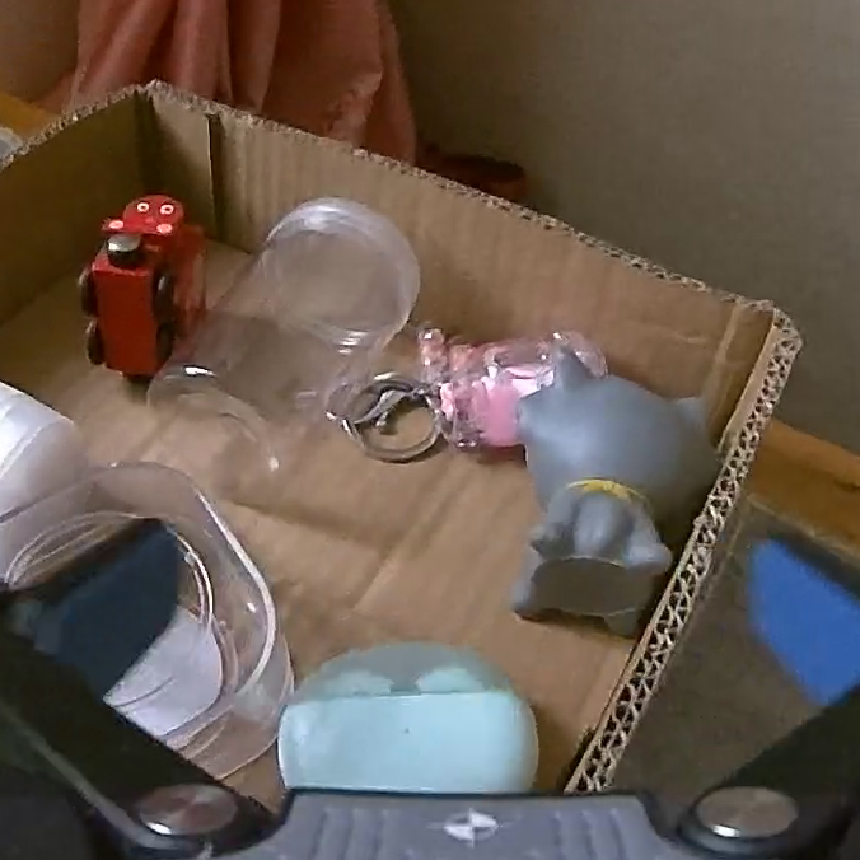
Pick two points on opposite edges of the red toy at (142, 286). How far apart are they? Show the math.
True size: about 5.8 cm
Opposite edges: (103, 366), (183, 205)
Size in pixels = sqrt((183 - 103)^2 + (366 - 205)^2) = 180 px
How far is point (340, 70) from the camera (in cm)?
73.0
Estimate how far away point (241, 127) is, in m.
0.330
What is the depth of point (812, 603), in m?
0.118
